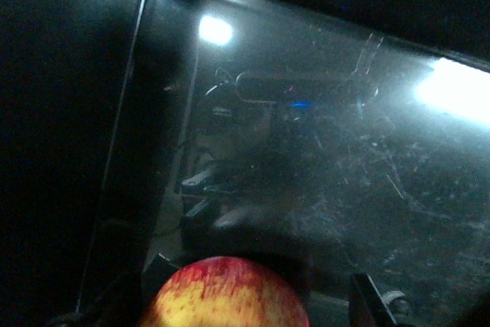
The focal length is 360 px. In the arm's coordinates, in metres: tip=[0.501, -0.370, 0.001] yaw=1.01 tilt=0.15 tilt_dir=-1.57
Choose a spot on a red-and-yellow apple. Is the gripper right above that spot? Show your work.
Red-and-yellow apple: pixel (217, 326)
Going straight down, the gripper lands at: (247, 287)
Offset right in the image ≈ 0.002 m
Offset up in the image ≈ 0.019 m, ignoring height (the point only appears below the landing spot because of the viewpoint)
Image right, in the arm's axes = (cos(yaw), sin(yaw)) = (cos(1.01), sin(1.01)) = (0.532, 0.847)
Image up, in the arm's axes = (-sin(yaw), cos(yaw)) = (-0.847, 0.532)
Move = offset right · image right + offset up · image up = 0.002 · (0.532, 0.847) + 0.019 · (-0.847, 0.532) = (-0.015, 0.012) m
New position = tip + move = (0.501, -0.370) + (-0.015, 0.012) = (0.486, -0.358) m
Length of the move = √((-0.015)² + 0.012²) = 0.019 m
Lined up (within 0.02 m)? 0.019 < 0.02, so yes
